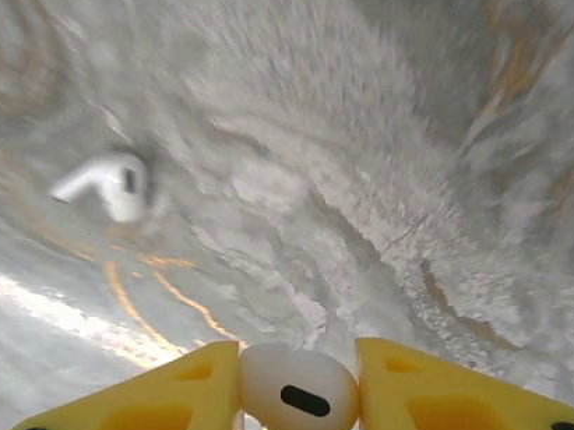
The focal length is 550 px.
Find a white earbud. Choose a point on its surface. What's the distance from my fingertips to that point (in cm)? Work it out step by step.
Where the fingertips would meet: at (300, 367), depth ~ 9.4 cm
White earbud: at (299, 391), depth ~ 8.2 cm
Ahead = object depth - fingertip depth = 8.2 - 9.4 = -1.2 cm
Right of the fingertips ~ 0.0 cm
Down from the fingertips ~ -0.1 cm
Distance = sqrt(ahead**2 + right**2 + down**2) = sqrt((-1.2)**2 + 0.0**2 + (-0.1)**2) = 1.2 cm
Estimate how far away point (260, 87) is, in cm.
17.3
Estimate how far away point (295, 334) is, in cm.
17.7
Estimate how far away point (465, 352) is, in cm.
17.0
